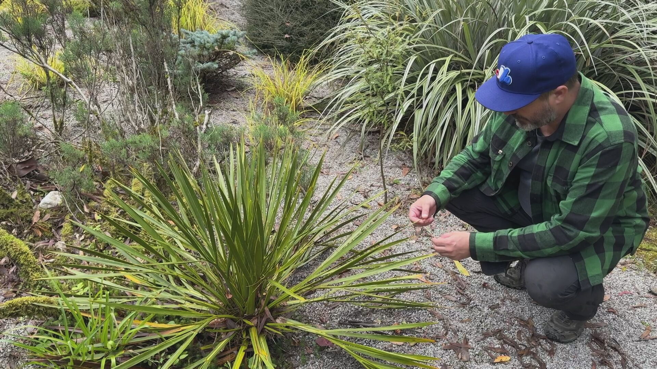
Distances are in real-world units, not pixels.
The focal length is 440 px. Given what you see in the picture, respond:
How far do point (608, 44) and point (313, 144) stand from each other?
2.12 metres

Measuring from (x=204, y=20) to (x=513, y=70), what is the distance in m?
4.42

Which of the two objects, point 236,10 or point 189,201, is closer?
point 189,201

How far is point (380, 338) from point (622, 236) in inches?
40.6

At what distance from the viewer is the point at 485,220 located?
7.19 ft

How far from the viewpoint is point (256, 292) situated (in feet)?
5.76

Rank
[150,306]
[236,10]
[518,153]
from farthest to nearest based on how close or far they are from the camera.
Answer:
[236,10] → [518,153] → [150,306]

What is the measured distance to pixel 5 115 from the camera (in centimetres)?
245

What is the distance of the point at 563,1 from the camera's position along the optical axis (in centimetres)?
314

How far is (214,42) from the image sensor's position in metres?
4.12

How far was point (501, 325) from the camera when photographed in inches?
81.5

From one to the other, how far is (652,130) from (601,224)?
1835mm

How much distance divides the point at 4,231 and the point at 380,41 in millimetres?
2283

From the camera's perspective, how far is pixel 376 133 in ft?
12.2

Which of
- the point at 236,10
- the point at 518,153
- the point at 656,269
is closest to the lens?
the point at 518,153

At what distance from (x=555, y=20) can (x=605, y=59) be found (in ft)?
1.44

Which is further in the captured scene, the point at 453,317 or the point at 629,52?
the point at 629,52

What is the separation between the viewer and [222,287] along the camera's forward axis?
186cm

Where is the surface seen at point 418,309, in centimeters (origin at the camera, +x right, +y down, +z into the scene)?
(44, 61, 214)

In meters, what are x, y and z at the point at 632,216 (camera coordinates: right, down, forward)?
(1.20, 0.13, 1.74)

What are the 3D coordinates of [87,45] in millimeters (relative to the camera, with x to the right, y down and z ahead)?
(-1558, -902, 2855)

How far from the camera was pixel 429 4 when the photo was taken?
3.69 m

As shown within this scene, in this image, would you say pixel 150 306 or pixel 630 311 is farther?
pixel 630 311
